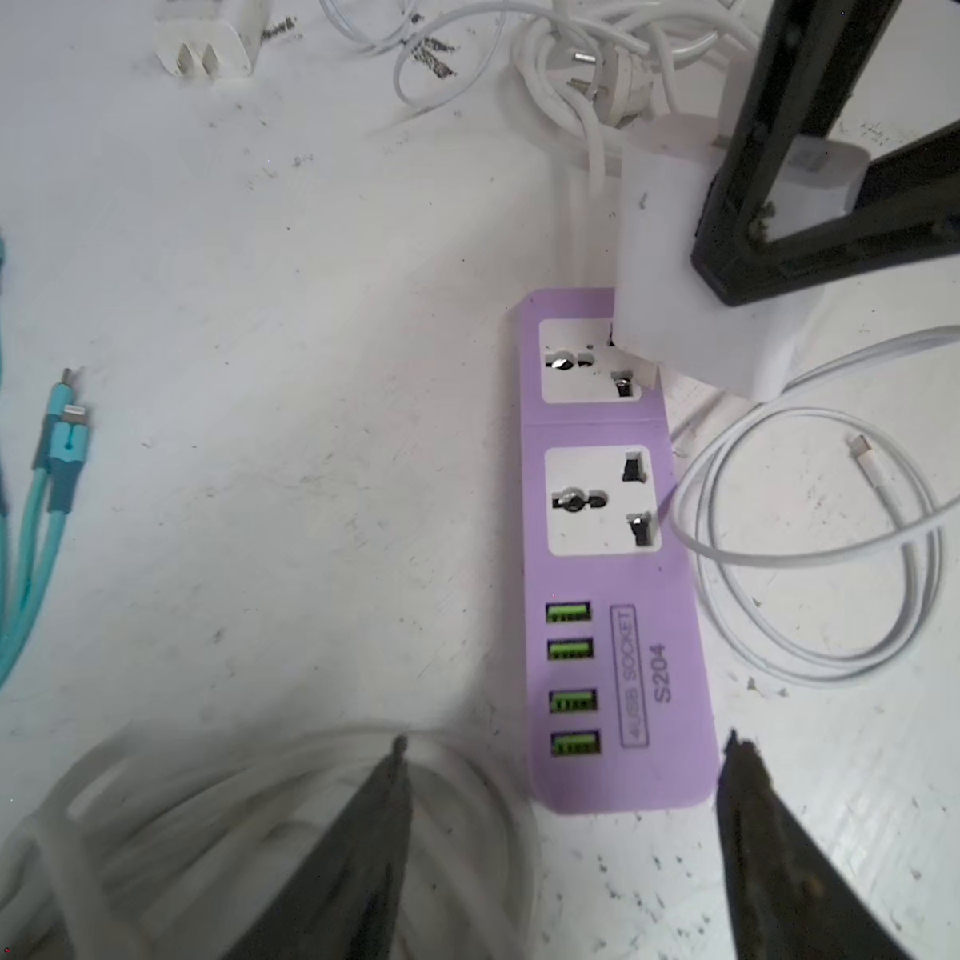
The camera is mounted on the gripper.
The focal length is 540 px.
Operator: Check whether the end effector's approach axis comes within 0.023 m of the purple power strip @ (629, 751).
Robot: no
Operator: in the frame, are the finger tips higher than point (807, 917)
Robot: Yes.
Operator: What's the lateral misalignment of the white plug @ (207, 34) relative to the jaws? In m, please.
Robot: Measured left/right from the fingertips, the white plug @ (207, 34) sits 0.18 m to the left.
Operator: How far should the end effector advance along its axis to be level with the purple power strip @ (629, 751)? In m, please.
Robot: To be level with the purple power strip @ (629, 751), the gripper must still advance 0.03 m.
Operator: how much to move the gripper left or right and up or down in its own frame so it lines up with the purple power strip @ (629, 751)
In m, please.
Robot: To line the gripper up with the purple power strip @ (629, 751) in its own frame, it should move 0.02 m to the right and 0.03 m down.
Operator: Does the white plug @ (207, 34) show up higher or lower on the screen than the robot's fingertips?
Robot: In the photo, the white plug @ (207, 34) appears higher than the robot's fingertips.
